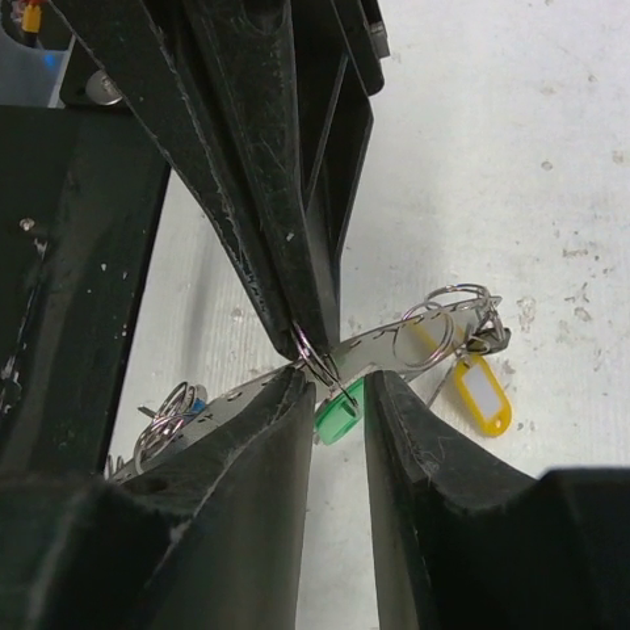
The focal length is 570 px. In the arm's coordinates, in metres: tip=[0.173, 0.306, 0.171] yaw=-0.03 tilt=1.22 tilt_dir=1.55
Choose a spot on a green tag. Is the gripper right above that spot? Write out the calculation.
Green tag: pixel (337, 416)
Spot straight below the gripper: (336, 387)
Offset right in the image ≈ 0.000 m
Offset up in the image ≈ -0.007 m
Image right, in the arm's axes = (cos(yaw), sin(yaw)) = (cos(-0.03), sin(-0.03)) = (1.000, -0.030)
Image up, in the arm's axes = (-sin(yaw), cos(yaw)) = (0.030, 1.000)
Move = offset right × image right + offset up × image up = 0.000 × (1.000, -0.030) + (-0.007) × (0.030, 1.000) = (0.000, -0.007) m
Goal = tip + move = (0.173, 0.306) + (0.000, -0.007) = (0.173, 0.299) m
Distance to move = √(0.000² + (-0.007)²) = 0.007 m
Lined up (within 0.02 m)? 0.007 < 0.02, so yes
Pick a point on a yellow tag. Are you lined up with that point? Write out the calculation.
Yellow tag: pixel (473, 377)
Spot straight below the gripper: (336, 387)
Offset right in the image ≈ 0.068 m
Offset up in the image ≈ 0.040 m
Image right, in the arm's axes = (cos(yaw), sin(yaw)) = (cos(-0.03), sin(-0.03)) = (1.000, -0.030)
Image up, in the arm's axes = (-sin(yaw), cos(yaw)) = (0.030, 1.000)
Move = offset right × image right + offset up × image up = 0.068 × (1.000, -0.030) + 0.040 × (0.030, 1.000) = (0.069, 0.038) m
Goal = tip + move = (0.173, 0.306) + (0.069, 0.038) = (0.242, 0.344) m
Distance to move = √(0.069² + 0.038²) = 0.079 m
Lined up (within 0.02 m)? 0.079 ≥ 0.02, so no
